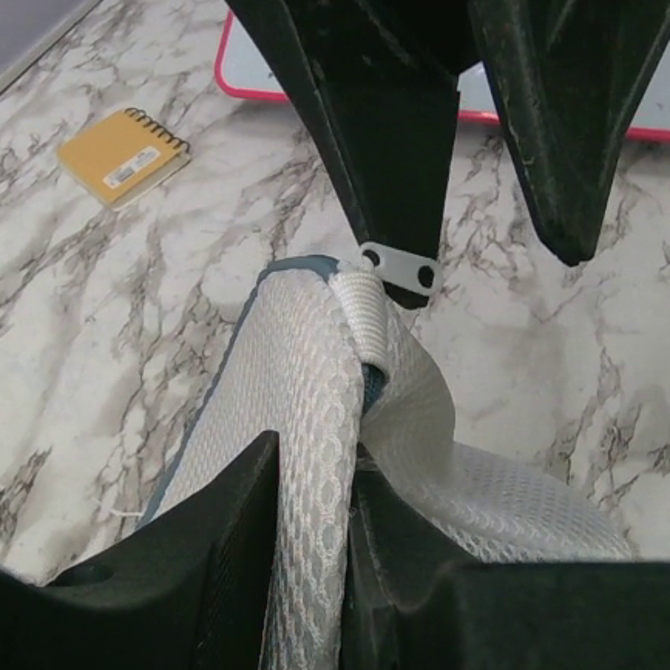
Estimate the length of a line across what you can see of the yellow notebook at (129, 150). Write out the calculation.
Actual size: about 8.4 cm
Edge pixels: (82, 183), (164, 128)
Size in pixels = sqrt((164 - 82)^2 + (183 - 128)^2) = 99 px
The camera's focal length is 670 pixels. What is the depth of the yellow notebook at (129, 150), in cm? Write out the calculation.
Depth = focal length * actual size / size in pixels = 670 * 8.4 / 99 = 56.8 cm
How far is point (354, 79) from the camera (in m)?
0.15
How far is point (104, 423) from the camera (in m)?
0.42
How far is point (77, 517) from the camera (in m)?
0.39
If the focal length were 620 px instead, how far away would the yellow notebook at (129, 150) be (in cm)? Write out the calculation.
Depth = focal length * actual size / size in pixels = 620 * 8.4 / 99 = 52.6 cm
